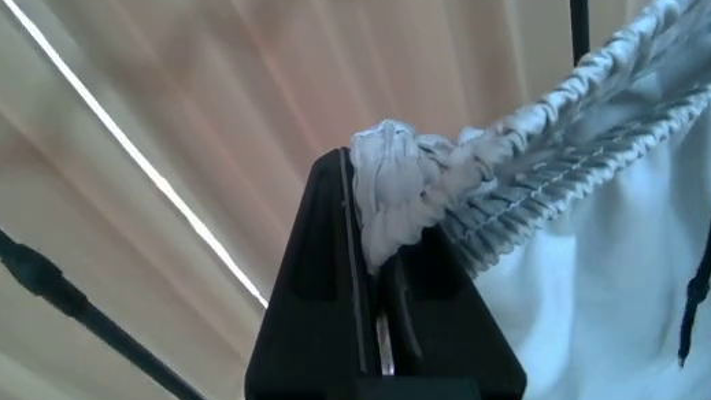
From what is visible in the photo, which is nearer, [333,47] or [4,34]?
[4,34]

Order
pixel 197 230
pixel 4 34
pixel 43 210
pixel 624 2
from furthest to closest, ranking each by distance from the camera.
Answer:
pixel 624 2 > pixel 197 230 > pixel 43 210 > pixel 4 34

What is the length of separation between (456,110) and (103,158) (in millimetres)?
703

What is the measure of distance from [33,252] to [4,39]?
33.4cm

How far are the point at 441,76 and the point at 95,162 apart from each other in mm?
666

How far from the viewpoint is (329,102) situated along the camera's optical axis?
2.655 ft

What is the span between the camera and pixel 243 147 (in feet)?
2.557

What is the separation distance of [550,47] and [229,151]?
2.520 ft

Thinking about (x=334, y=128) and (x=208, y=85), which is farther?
(x=334, y=128)

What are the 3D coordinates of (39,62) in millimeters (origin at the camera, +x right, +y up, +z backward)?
(-424, 184, -550)

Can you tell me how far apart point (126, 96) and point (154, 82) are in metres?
0.048

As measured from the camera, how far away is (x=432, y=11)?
2.730ft

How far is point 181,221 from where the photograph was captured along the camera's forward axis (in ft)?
2.495

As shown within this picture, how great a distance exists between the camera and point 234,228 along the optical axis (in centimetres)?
84.0

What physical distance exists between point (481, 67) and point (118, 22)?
702mm

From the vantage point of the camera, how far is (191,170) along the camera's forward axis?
0.740 meters

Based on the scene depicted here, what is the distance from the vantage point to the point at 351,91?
79.9cm

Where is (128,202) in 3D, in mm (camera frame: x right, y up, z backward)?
(-379, -3, -706)

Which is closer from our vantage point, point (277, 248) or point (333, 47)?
point (333, 47)

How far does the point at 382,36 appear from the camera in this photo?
809 millimetres

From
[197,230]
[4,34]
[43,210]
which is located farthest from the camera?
[197,230]

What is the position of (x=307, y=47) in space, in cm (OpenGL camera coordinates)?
(-8.3, 26.1, -74.0)

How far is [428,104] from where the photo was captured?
3.059ft
